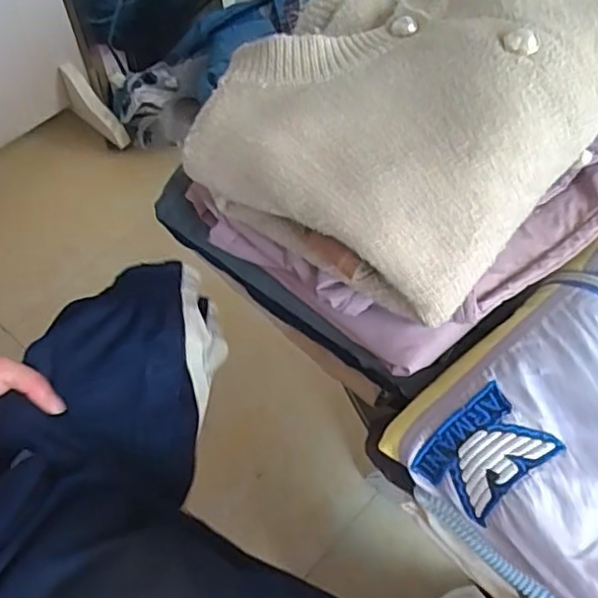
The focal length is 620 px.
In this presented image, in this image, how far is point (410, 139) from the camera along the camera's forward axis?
32.9cm

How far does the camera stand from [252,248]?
40.5cm

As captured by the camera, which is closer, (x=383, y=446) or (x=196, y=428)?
(x=383, y=446)

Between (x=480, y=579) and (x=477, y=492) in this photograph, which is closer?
(x=477, y=492)

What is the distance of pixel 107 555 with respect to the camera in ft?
1.24

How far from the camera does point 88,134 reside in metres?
1.14

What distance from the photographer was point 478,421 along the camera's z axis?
1.090 feet

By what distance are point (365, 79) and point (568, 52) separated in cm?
10.5

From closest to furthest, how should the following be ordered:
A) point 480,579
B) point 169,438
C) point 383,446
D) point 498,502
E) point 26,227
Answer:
point 498,502 → point 383,446 → point 480,579 → point 169,438 → point 26,227

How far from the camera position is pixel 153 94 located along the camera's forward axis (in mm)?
1095

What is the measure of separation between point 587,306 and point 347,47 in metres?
0.20

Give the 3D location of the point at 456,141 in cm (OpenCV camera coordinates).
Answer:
(7.8, -7.8, 32.6)

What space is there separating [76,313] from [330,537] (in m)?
0.51

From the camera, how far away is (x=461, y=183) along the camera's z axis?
317 mm

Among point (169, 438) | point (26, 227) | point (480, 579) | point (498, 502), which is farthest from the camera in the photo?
point (26, 227)

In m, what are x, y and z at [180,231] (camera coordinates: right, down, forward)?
(-0.088, -0.049, 0.459)

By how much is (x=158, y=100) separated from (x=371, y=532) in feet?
2.60

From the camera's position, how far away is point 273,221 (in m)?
0.37

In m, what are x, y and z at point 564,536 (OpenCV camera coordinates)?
(0.125, 0.113, 0.300)

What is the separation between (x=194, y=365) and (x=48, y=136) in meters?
0.82

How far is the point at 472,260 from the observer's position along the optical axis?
31.3 centimetres

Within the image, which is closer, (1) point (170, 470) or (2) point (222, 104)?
(2) point (222, 104)

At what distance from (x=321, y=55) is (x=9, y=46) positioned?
0.87 m
